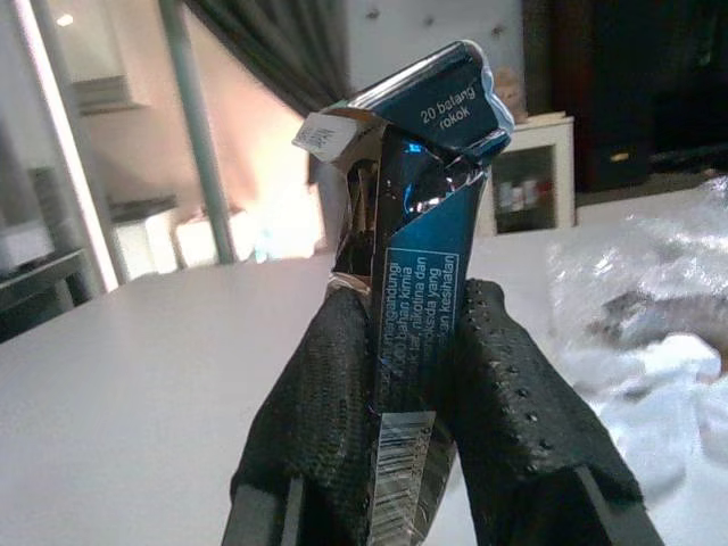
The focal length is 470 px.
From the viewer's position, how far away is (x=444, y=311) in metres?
0.08

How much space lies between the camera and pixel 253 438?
0.204 feet

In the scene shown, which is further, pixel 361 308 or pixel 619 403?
pixel 619 403

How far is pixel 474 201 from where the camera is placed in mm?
79

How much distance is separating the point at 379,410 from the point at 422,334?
0.02 m

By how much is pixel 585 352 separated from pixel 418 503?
22.9cm

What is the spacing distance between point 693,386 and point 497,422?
24.8 cm

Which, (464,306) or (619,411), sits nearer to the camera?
(464,306)

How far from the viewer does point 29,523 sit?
24.4 centimetres

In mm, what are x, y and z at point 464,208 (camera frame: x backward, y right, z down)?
(-78, 16, -11)

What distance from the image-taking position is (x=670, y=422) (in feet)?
0.74

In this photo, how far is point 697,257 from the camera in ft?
0.95

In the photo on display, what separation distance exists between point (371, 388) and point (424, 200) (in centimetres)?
3.3

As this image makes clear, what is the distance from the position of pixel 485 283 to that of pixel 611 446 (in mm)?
37

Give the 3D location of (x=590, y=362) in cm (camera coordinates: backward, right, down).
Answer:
(-27.5, 13.3, 5.5)

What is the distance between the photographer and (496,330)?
0.07 metres

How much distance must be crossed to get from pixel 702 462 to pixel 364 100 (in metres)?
0.23

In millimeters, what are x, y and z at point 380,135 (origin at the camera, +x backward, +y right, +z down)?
(-82, 2, -24)

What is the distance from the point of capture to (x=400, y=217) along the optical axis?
0.252ft

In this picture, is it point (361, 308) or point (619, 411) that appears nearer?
point (361, 308)

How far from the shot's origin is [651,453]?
208mm
